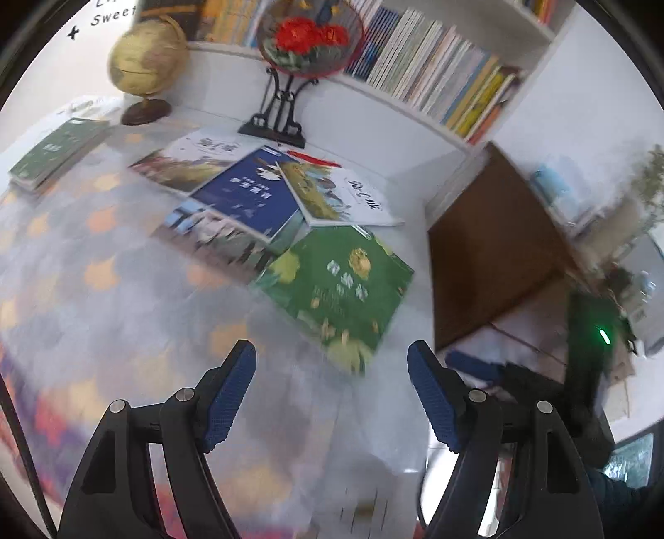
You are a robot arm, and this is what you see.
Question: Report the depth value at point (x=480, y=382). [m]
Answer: 0.184

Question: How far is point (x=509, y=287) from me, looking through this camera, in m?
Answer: 0.305

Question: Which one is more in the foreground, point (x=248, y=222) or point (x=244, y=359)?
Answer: point (x=244, y=359)

